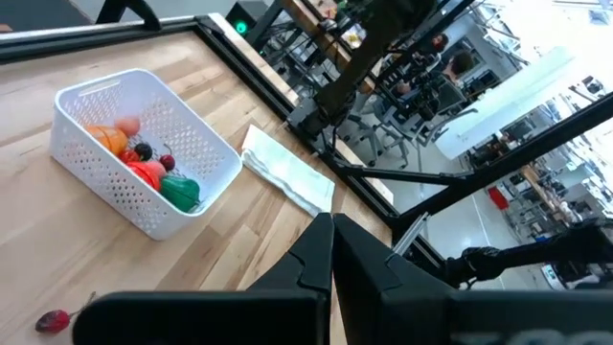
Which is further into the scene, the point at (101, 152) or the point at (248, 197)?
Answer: The point at (248, 197), it's more distant.
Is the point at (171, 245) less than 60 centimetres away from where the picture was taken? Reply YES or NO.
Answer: YES.
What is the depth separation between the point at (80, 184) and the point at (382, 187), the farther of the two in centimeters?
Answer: 60.1 centimetres.
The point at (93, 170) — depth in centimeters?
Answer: Estimated at 34.0 centimetres.
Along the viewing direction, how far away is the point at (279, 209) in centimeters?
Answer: I'd say 58.4 centimetres.
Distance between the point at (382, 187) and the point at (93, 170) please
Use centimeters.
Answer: The distance is about 78.0 centimetres.
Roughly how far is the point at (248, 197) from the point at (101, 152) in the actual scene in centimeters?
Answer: The distance is about 26.1 centimetres.
